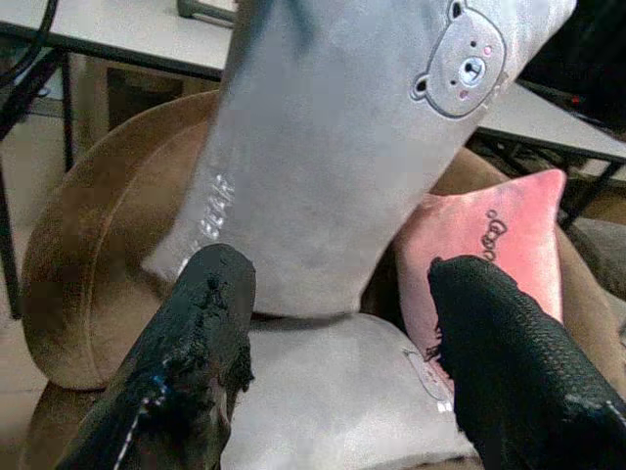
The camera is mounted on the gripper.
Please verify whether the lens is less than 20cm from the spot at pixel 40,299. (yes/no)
No

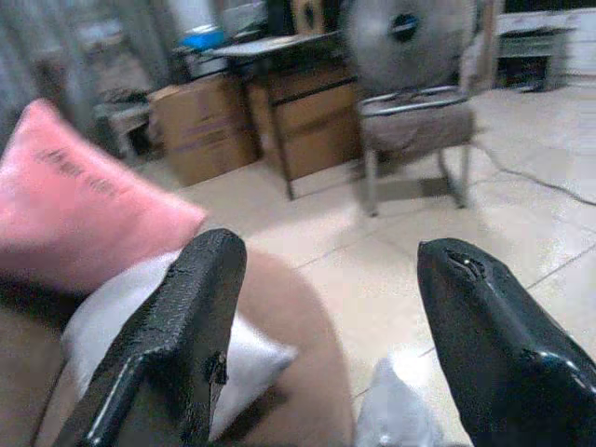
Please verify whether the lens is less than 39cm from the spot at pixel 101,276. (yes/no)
No

